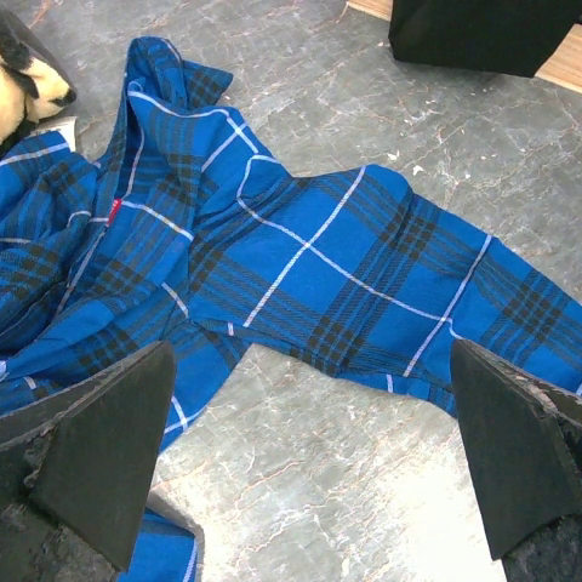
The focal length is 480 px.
end effector approach distance the blue plaid shirt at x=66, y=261 ... 0.138 m.
lateral correction for the blue plaid shirt ... Left.
